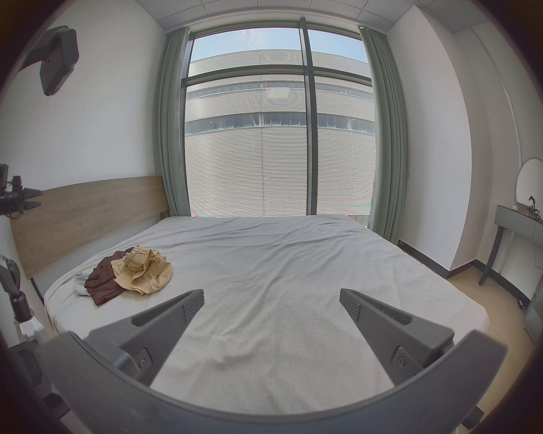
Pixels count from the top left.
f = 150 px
Looking through the camera, the spot at (212, 318) is about 0.4 m away.
How much farther the spot at (250, 188) is than the spot at (238, 344) from the camera: 1.3 m.
Looking through the camera, the spot at (247, 217) is about 1.4 m away.
By my estimate, the spot at (392, 202) is 1.3 m from the camera.
